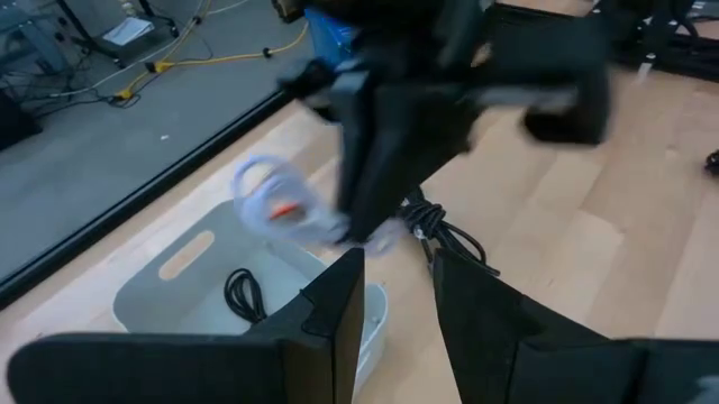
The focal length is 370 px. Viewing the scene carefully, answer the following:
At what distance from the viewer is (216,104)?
2126mm

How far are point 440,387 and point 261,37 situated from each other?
2.798 m

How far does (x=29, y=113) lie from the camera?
7.519 feet

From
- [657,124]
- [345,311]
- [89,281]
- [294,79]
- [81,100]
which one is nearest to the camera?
[345,311]

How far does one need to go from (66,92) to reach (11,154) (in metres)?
0.558

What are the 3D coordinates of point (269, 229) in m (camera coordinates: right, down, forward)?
(-0.039, 0.010, 0.150)

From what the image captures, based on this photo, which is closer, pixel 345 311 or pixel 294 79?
pixel 345 311

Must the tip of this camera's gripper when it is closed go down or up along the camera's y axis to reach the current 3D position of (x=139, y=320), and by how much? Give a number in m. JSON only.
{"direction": "down", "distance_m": 0.078}

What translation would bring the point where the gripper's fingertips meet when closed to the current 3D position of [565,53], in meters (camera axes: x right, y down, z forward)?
(0.061, -0.072, 0.016)

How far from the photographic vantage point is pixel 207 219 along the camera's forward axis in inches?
13.35

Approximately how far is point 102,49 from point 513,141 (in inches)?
118.08

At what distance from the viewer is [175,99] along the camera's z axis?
221.8 cm

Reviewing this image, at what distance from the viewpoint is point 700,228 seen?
1.160 feet

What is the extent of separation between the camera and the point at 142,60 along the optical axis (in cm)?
257.8

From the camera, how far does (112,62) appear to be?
259.5 cm

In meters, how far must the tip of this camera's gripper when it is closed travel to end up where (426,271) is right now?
0.264

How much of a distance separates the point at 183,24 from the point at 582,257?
3.368m

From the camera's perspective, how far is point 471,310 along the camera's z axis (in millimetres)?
75

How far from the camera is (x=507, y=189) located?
41.7 cm

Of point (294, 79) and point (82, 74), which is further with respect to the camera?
point (82, 74)

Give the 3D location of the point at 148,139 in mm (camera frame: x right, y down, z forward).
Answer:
(-1183, -368, 1998)

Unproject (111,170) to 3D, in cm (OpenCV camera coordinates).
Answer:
(-130.0, -18.7, 186.7)

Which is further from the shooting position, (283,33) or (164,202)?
(283,33)

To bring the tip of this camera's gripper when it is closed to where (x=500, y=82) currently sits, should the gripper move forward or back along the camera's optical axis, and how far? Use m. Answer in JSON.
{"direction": "forward", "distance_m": 0.040}

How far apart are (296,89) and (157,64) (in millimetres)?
2777

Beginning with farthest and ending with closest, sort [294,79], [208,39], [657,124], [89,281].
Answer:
[208,39] > [657,124] > [89,281] > [294,79]

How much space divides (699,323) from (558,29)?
0.314m
